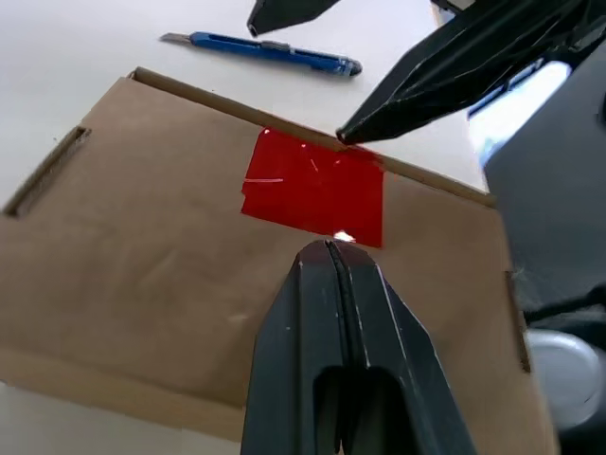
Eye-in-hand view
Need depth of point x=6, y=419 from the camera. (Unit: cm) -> 11.4
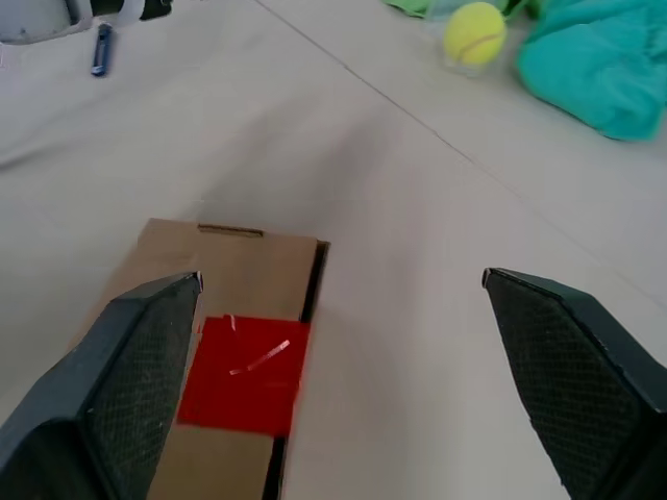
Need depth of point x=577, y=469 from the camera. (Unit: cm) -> 6.7
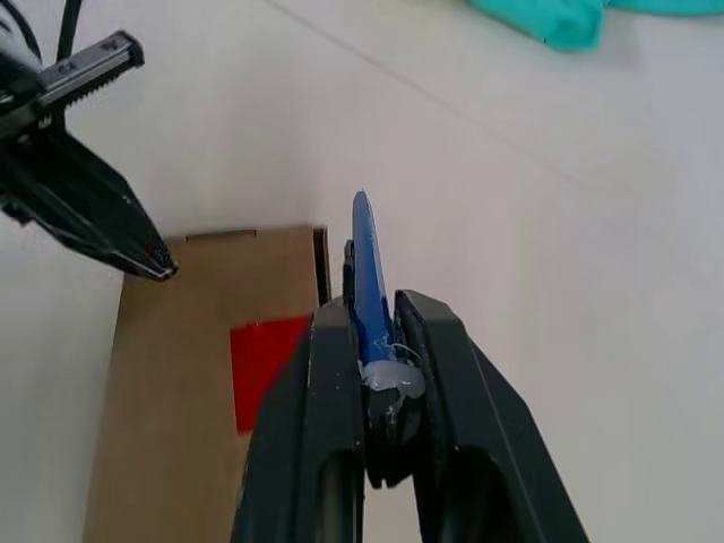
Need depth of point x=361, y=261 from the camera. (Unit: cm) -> 9.9
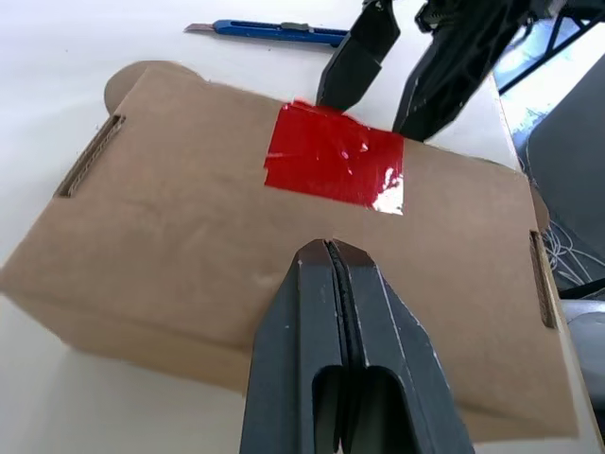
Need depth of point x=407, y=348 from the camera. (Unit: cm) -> 6.0
